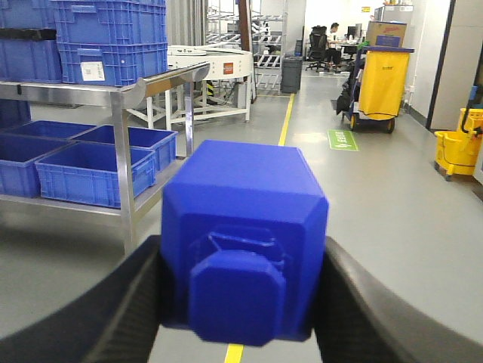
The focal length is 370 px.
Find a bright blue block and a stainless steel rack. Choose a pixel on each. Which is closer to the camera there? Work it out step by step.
Bright blue block: pixel (245, 206), depth ≈ 10.3 cm
Stainless steel rack: pixel (121, 98), depth ≈ 132.4 cm
Depths: 10.3 < 132.4
Closer to the camera: bright blue block
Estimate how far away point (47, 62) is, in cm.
153.9
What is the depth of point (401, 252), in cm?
204.0
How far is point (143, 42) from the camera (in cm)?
158.2
